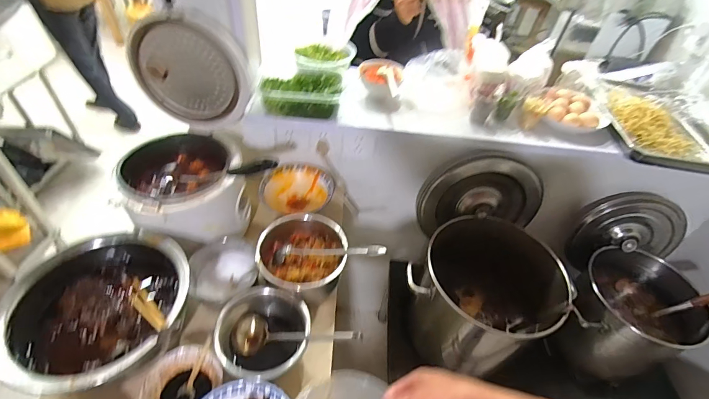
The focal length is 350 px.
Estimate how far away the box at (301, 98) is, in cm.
87.5
